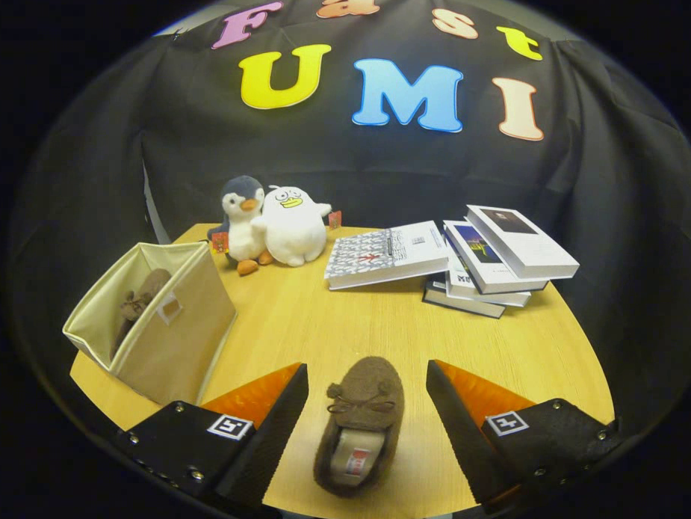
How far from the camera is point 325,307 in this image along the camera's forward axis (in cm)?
43.3

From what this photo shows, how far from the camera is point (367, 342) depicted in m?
0.363

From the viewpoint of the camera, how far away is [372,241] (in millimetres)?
525

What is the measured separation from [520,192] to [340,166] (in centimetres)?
61.1

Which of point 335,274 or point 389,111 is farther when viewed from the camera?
point 389,111

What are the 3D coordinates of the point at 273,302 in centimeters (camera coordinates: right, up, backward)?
(-14.0, -9.4, -44.7)

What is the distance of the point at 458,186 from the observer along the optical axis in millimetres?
667

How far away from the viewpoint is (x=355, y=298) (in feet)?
1.480

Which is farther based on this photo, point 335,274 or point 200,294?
point 335,274

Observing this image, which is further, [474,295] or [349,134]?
[349,134]

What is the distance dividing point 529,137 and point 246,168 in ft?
3.074

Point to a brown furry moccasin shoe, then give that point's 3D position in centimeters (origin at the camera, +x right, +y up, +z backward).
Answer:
(361, 422), at (1.4, -21.6, -21.6)

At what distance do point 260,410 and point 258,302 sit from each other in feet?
1.266

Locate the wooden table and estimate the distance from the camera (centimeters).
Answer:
[360,321], 40.1 centimeters

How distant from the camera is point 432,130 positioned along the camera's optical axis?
0.572 metres

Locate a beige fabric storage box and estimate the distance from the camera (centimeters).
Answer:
(181, 340), 25.1 centimeters

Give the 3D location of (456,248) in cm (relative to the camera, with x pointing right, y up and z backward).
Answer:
(22.9, 2.7, -46.0)

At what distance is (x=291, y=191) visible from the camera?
1.688ft

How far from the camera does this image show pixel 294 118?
1.939 feet

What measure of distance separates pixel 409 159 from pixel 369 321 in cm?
54.3
